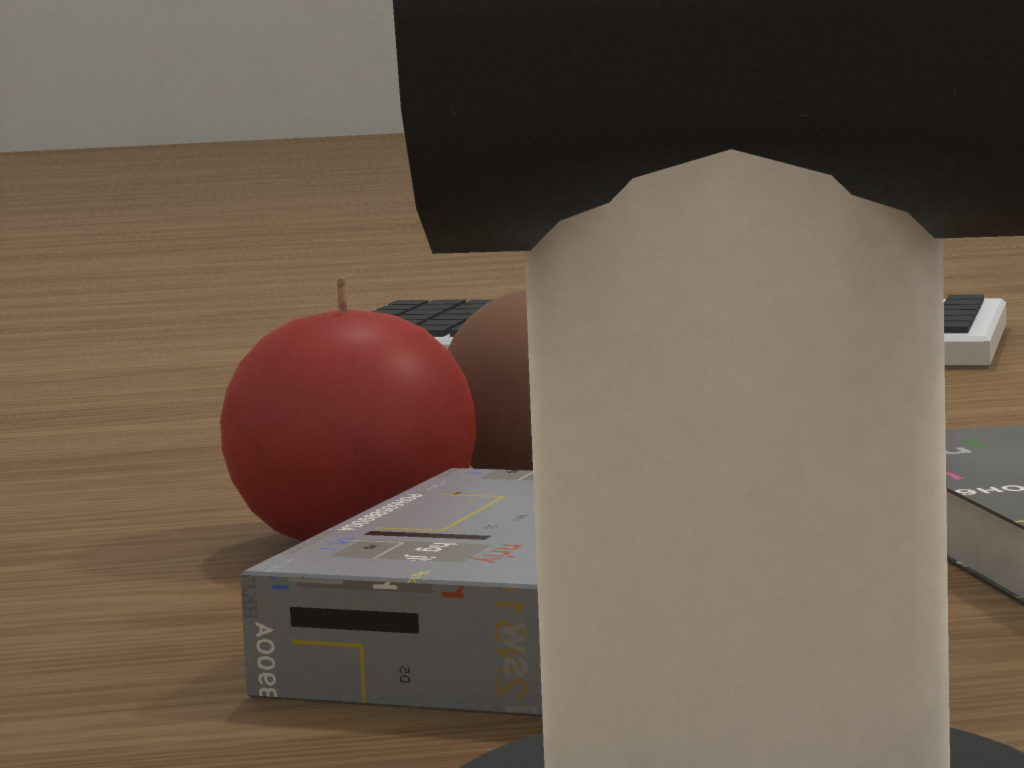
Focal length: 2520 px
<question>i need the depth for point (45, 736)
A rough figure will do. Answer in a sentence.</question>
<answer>I'd estimate 57 centimeters.</answer>
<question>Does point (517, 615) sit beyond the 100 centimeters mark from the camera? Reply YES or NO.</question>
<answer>NO</answer>
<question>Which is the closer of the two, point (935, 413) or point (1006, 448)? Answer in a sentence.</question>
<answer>Point (935, 413) is the nearer one.</answer>
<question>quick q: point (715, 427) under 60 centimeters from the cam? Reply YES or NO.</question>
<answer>YES</answer>
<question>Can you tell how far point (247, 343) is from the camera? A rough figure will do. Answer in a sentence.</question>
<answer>It's about 122 centimeters away.</answer>
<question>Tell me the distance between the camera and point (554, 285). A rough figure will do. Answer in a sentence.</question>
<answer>The depth is 37 centimeters.</answer>
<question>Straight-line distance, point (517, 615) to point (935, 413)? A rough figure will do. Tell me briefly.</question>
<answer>Looks like 21 centimeters.</answer>
